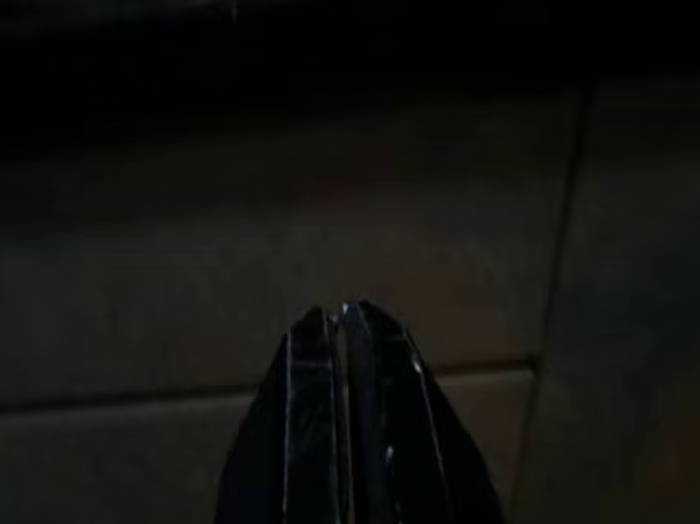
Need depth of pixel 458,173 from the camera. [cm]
30.1 cm.

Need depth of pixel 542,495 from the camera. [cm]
49.0 cm.

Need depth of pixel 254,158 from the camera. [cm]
28.8 cm.

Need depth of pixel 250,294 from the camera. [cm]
34.3 cm.

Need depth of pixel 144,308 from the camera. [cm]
34.4 cm.

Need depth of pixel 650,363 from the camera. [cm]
39.6 cm.

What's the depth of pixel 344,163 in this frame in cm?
29.4 cm.

